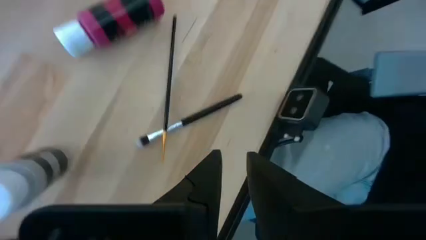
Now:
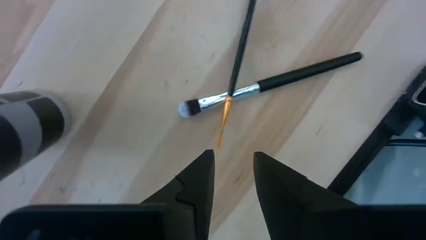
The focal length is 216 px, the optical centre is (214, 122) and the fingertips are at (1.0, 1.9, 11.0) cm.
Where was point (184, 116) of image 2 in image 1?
[140, 146]
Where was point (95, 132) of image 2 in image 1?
[85, 166]
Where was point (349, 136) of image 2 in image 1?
[249, 143]
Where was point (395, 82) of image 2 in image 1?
[270, 106]
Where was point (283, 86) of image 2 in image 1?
[197, 120]
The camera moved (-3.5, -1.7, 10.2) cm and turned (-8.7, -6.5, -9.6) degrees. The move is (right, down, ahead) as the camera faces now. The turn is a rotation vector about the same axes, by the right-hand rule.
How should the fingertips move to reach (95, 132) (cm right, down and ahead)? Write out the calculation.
In image 1: (85, 166)
Lens distortion: small
Corrected for the turn = (85, 166) rotated by (8.7, 6.5, 9.6) degrees = (115, 113)
Parallax in x = 115 − 95 = 20 px
Pixels from centre = 115 − 214 = -99 px
Depth = (focal length × move right − pixels from centre × move ahead) ÷ parallax = (216 × (-3.5) − (-99) × 10.2) ÷ 20 = (-756 − (-1009.8)) ÷ 20 = 253.8 ÷ 20 = 12.7 cm
Right of the camera = (x − centre x) × depth ÷ focal length = (95 − 214) × 12.7 ÷ 216 = -7.0 cm
Down from the camera = (y − centre y) × depth ÷ focal length = (132 − 122) × 12.7 ÷ 216 = 0.6 cm
From the fingertips = (right, down, depth) − fingertips = (-7.0, 0.6, 12.7) − (1.0, 1.9, 11.0) = (-8.0, -1.3, 1.7) cm
Would the fingertips close on that exact spot? no
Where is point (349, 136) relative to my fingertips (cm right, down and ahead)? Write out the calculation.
In image 1: (249, 143)
Lens distortion: small
Corrected for the turn = (249, 143) rotated by (8.7, 6.5, 9.6) degrees = (273, 118)
Parallax in x = 273 − 349 = -76 px
Pixels from centre = 273 − 214 = 59 px
Depth = (focal length × move right − pixels from centre × move ahead) ÷ parallax = (216 × (-3.5) − 59 × 10.2) ÷ (-76) = (-756 − 601.8) ÷ (-76) = -1357.8 ÷ (-76) = 17.9 cm
Right of the camera = (x − centre x) × depth ÷ focal length = (349 − 214) × 17.9 ÷ 216 = 11.2 cm
Down from the camera = (y − centre y) × depth ÷ focal length = (136 − 122) × 17.9 ÷ 216 = 1.2 cm
From the fingertips = (right, down, depth) − fingertips = (11.2, 1.2, 17.9) − (1.0, 1.9, 11.0) = (10.2, -0.7, 6.9) cm
Would the fingertips close on that exact spot? no
